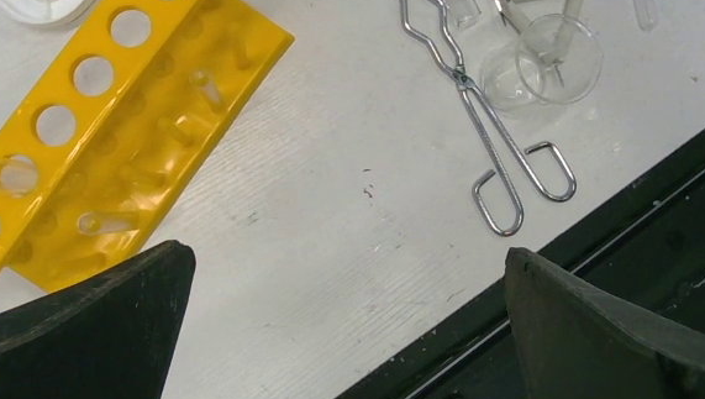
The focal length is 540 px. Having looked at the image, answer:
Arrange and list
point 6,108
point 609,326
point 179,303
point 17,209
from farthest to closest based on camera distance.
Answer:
point 6,108
point 17,209
point 179,303
point 609,326

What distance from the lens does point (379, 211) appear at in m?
0.385

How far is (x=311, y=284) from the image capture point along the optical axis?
379 mm

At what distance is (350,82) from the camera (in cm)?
38.4

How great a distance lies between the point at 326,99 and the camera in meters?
0.382

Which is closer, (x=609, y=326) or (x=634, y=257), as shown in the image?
(x=609, y=326)

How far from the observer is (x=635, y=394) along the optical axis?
76 mm

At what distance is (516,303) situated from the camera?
0.137 metres

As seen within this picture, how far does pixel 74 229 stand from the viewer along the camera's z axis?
13.55 inches

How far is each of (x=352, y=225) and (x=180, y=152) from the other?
0.417ft

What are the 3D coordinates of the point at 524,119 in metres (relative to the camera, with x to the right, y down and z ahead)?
(0.130, -0.060, 0.399)

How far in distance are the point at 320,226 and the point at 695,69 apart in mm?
324

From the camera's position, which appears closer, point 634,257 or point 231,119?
point 231,119

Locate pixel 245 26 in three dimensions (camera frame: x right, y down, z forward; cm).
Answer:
(-7.3, -11.7, 36.2)

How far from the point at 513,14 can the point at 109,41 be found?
27.6 centimetres

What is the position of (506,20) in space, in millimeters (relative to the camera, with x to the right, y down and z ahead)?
(116, -135, 398)

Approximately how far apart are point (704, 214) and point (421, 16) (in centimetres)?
27.3

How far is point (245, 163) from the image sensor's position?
1.228 feet

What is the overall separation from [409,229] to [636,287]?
7.33 inches

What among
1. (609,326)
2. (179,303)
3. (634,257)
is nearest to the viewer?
(609,326)

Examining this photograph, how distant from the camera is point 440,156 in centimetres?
39.1

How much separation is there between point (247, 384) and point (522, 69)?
0.303m

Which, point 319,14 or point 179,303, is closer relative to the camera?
point 179,303
